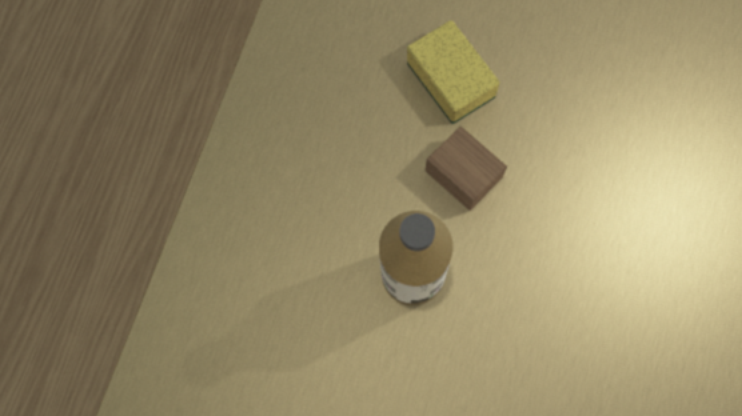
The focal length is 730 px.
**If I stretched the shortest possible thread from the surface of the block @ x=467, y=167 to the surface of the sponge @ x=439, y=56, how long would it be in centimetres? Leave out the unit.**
2

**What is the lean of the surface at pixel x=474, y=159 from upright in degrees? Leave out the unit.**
90

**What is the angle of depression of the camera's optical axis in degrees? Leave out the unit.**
73

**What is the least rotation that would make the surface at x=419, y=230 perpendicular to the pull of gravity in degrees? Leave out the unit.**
0

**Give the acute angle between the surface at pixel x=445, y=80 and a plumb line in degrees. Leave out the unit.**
89

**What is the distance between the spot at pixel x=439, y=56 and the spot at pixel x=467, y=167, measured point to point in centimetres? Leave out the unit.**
13

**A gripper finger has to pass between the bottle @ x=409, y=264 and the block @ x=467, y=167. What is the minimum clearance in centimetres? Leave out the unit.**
6

